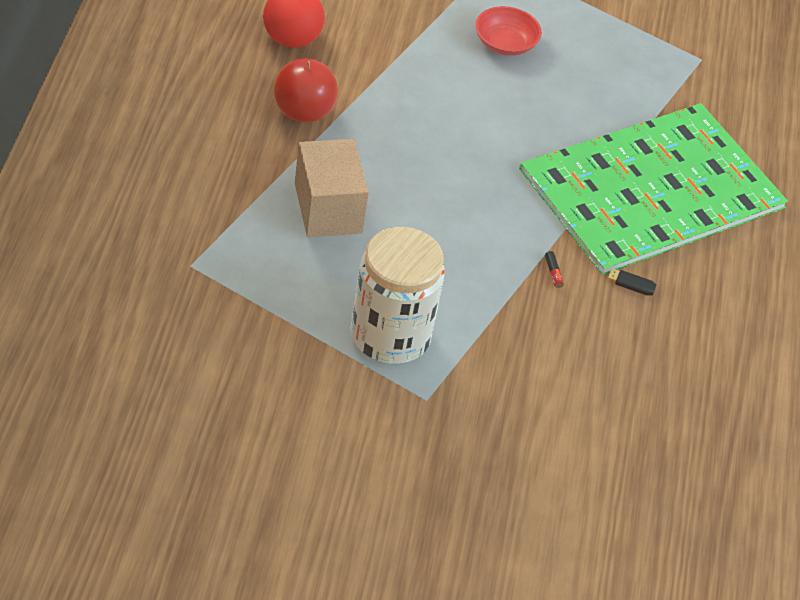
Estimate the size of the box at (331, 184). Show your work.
True size ≈ 10.0 cm
Edges: (328, 140), (335, 234)
Apparent size = sqrt((335 - 328)^2 + (234 - 140)^2) = 94 px
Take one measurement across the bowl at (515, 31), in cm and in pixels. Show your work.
True size ≈ 7.7 cm
Edges: (476, 31), (541, 31)
Apparent size = 541 - 476 = 65 px
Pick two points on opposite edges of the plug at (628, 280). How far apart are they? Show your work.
True size ≈ 5.0 cm
Edges: (609, 274), (654, 290)
Apparent size = sqrt((654 - 609)^2 + (290 - 274)^2) = 48 px
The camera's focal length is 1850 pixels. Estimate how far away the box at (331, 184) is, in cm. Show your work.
Distance from the camera = focal length * true size / apparent size = 1850 * 10.0 / 94 = 196.8 cm
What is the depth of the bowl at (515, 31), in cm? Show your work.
Distance from the camera = focal length * true size / apparent size = 1850 * 7.7 / 65 = 219.2 cm
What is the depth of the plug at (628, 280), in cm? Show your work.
Distance from the camera = focal length * true size / apparent size = 1850 * 5.0 / 48 = 192.7 cm
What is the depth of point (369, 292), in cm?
178.6
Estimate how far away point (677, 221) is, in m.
2.02
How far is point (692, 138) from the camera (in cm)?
210.4
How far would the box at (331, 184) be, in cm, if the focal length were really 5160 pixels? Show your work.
Distance from the camera = focal length * true size / apparent size = 5160 * 10.0 / 94 = 548.9 cm
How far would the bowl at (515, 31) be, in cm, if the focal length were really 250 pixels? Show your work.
Distance from the camera = focal length * true size / apparent size = 250 * 7.7 / 65 = 29.6 cm
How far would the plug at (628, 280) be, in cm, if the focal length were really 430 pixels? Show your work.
Distance from the camera = focal length * true size / apparent size = 430 * 5.0 / 48 = 44.8 cm
